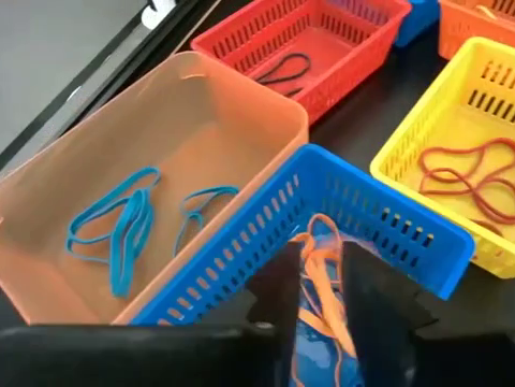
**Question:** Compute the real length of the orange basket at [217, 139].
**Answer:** It comes to about 18.5 cm.

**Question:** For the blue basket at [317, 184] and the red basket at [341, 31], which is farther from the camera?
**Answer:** I think the red basket.

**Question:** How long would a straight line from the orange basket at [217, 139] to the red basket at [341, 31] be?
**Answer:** Somewhere around 16.8 cm.

